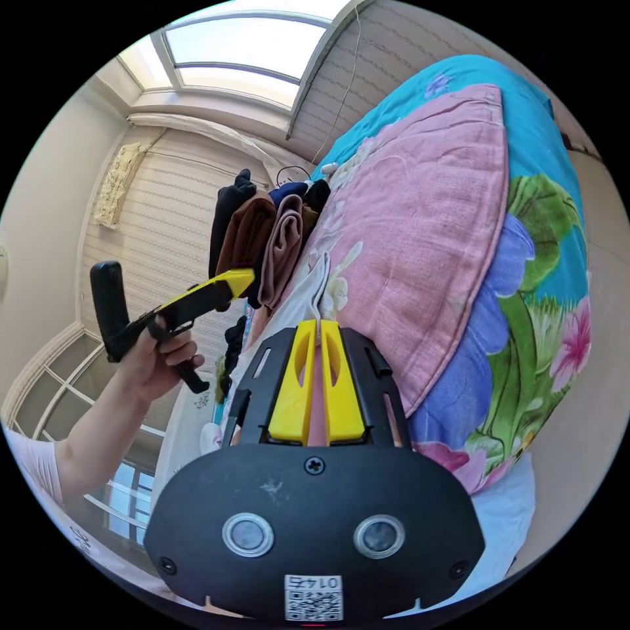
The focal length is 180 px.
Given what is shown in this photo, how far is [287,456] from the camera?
1.83 inches

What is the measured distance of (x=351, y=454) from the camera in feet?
0.154

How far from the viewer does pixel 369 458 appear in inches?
1.79

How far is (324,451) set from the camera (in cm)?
4.8

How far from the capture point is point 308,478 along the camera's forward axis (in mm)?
41
